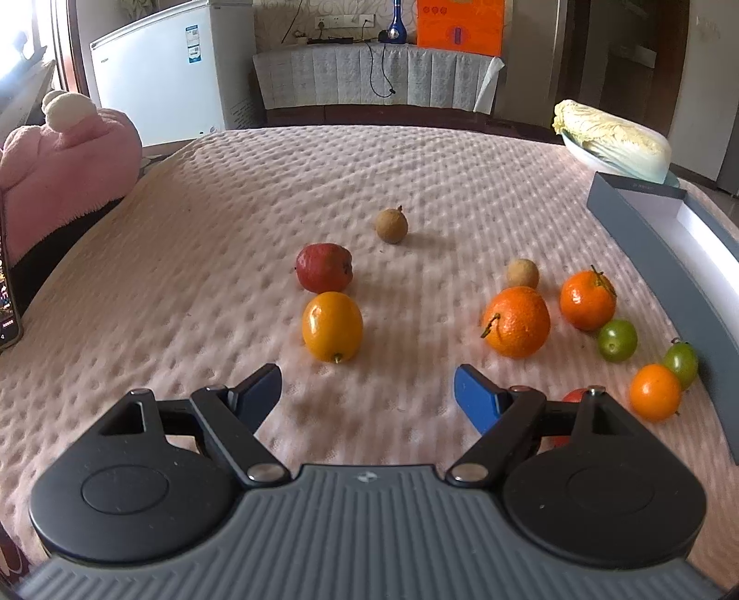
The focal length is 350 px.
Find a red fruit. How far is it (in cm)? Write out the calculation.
Position in the image: (324, 267)
Endpoints: (295, 270), (352, 265)
Span in pixels = √((352 − 295)² + (270 − 265)²) = 57 px
Real span ≈ 3.5 cm
Distance = focal length × real span / span in pixels = 350 × 3.5 / 57 = 21.5 cm
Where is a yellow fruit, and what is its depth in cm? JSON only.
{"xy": [331, 325], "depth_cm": 17.0}
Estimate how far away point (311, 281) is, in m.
0.206
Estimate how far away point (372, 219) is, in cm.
28.5
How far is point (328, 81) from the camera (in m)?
1.490
